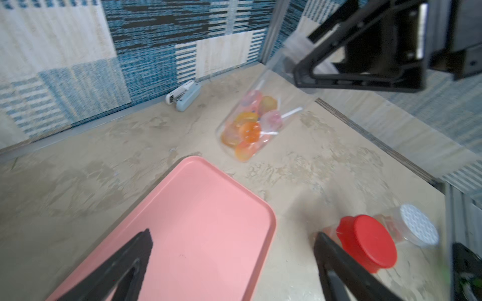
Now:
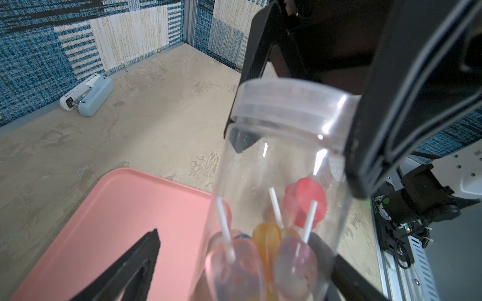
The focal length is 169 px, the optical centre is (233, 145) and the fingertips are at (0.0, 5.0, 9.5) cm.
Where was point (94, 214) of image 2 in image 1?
[173, 185]
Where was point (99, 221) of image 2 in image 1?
[176, 191]
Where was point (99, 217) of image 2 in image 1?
[176, 188]
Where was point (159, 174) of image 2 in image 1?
[222, 169]
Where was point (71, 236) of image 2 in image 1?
[158, 196]
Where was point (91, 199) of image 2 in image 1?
[173, 173]
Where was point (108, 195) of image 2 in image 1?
[184, 174]
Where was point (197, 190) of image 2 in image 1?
[251, 192]
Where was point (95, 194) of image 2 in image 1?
[176, 171]
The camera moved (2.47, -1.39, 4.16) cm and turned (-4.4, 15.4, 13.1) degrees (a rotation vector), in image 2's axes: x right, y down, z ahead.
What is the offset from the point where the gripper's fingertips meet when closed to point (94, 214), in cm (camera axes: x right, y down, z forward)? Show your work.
Match in image 1: (173, 185)
Lens distortion: small
With the camera's turn undone = (173, 185) rotated by (4.4, -15.4, -13.1) degrees = (128, 196)
Parallax in x = 128 − 94 = 34 px
Pixels from centre = 128 − 233 = -105 px
Depth = (focal length × move right − pixels from centre × move ahead) / parallax = (169 × 2.47 − (-105) × 4.16) / 34 = (417.43 − (-436.8)) / 34 = 854.23 / 34 = 25.1 cm
Right of the camera ≈ -20.6 cm
Down from the camera ≈ 9.5 cm
From the fingertips = (right, down, depth) − fingertips = (-20.6, 9.5, 25.1) − (0.0, 5.0, 9.5) = (-20.6, 4.5, 15.6) cm
Between the fingers? no
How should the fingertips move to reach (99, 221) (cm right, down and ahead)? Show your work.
Match in image 1: (176, 191)
Lens distortion: small
With the camera's turn undone = (176, 191) rotated by (4.4, -15.4, -13.1) degrees = (134, 201)
Parallax in x = 134 − 99 = 35 px
Pixels from centre = 134 − 233 = -99 px
Depth = (focal length × move right − pixels from centre × move ahead) / parallax = (169 × 2.47 − (-99) × 4.16) / 35 = (417.43 − (-411.84)) / 35 = 829.27 / 35 = 23.7 cm
Right of the camera ≈ -18.8 cm
Down from the camera ≈ 9.9 cm
From the fingertips = (right, down, depth) − fingertips = (-18.8, 9.9, 23.7) − (0.0, 5.0, 9.5) = (-18.8, 4.9, 14.2) cm
Between the fingers? no
